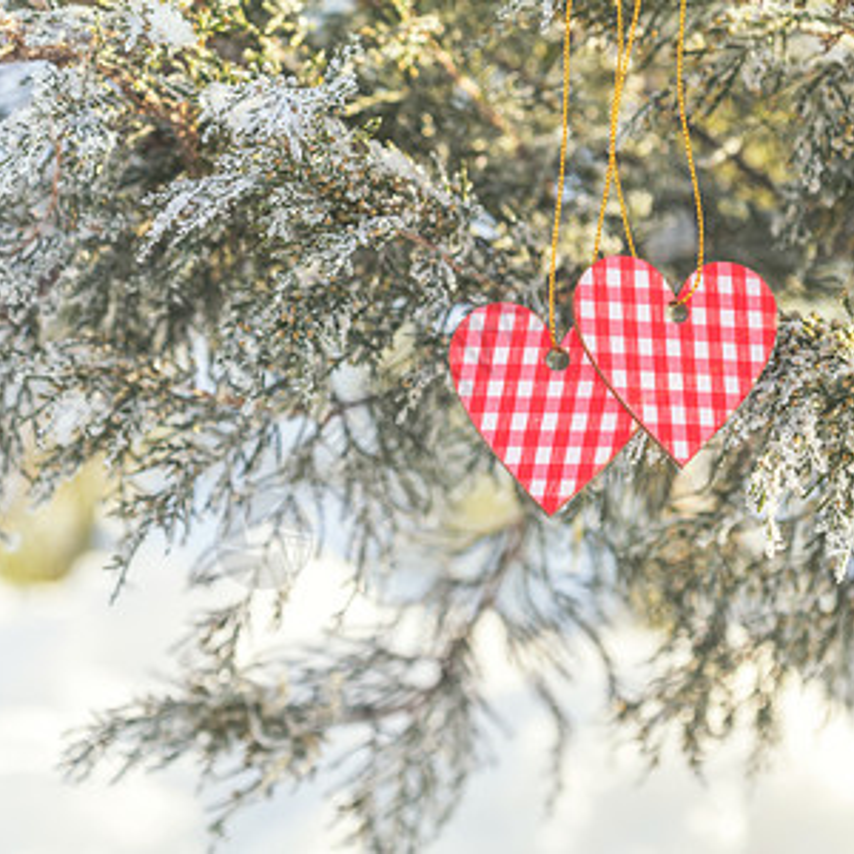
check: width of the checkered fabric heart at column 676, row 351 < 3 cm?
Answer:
No.
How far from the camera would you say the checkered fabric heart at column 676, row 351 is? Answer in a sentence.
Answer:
The picture puts the checkered fabric heart at column 676, row 351 at a depth of 42.8 cm.
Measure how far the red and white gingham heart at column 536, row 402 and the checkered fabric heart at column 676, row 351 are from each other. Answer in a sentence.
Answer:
The estimated distance from the checkered fabric heart at column 676, row 351 to the red and white gingham heart at column 536, row 402 is 3.9 cm.
